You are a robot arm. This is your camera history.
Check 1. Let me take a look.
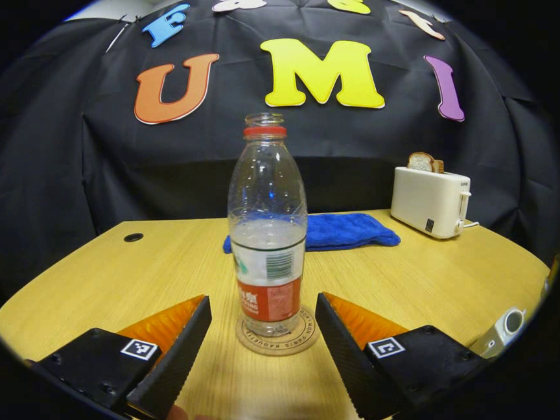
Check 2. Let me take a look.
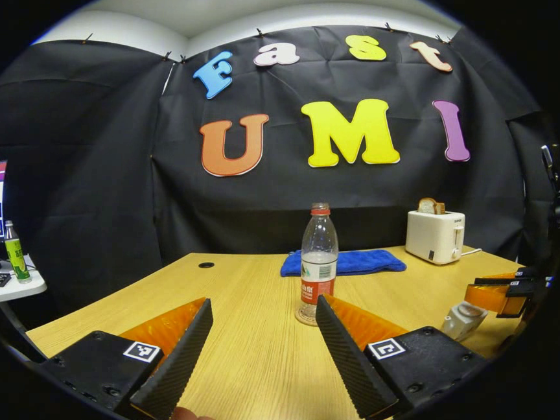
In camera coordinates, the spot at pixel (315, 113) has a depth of 66.8 centimeters.
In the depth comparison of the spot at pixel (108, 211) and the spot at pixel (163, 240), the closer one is the spot at pixel (108, 211).
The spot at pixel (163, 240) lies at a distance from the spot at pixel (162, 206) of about 16.9 centimeters.
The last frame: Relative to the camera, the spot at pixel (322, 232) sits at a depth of 30.0 centimeters.
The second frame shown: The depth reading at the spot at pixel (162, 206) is 78.3 centimeters.
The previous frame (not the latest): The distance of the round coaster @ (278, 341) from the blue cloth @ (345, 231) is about 27.4 centimeters.
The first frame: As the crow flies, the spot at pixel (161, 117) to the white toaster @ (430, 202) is 72.0 centimeters.
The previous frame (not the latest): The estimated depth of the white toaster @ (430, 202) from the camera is 35.0 centimeters.
